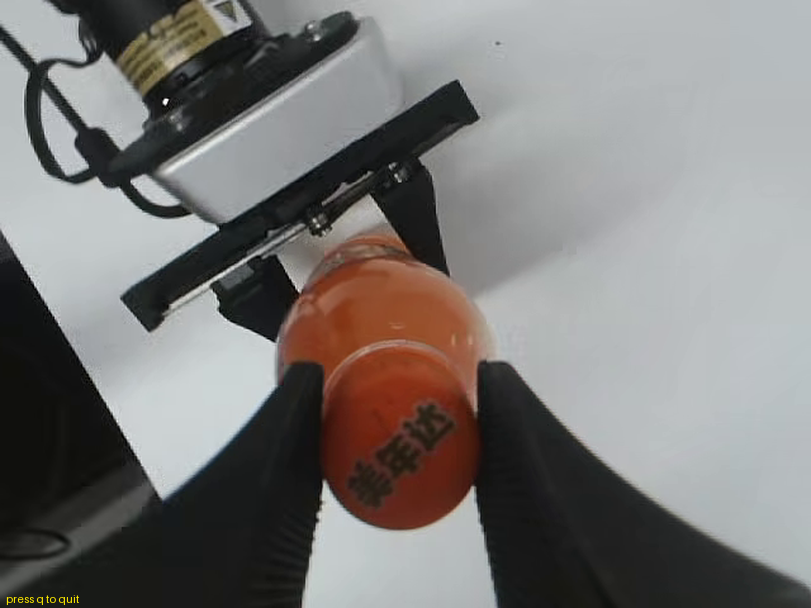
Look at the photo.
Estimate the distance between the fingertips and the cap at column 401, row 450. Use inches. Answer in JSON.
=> {"value_in": 0.6}
